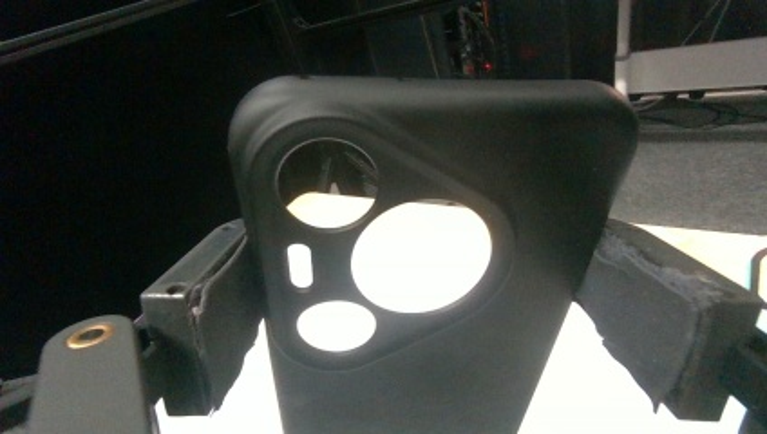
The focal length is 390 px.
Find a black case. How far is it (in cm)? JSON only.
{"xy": [514, 149], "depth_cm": 7.3}
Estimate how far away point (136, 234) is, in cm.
102.8
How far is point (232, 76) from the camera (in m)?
1.267
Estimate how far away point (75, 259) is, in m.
0.905
